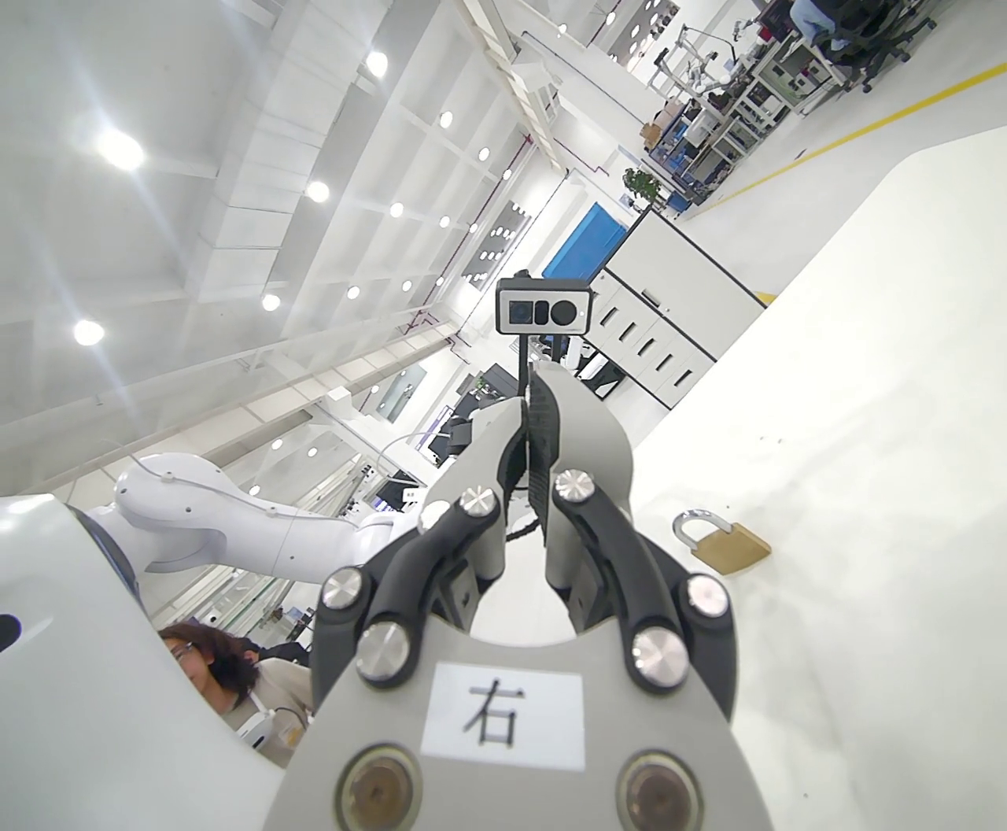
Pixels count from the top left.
### The brass padlock length?
Around 6.0 cm, longest side.

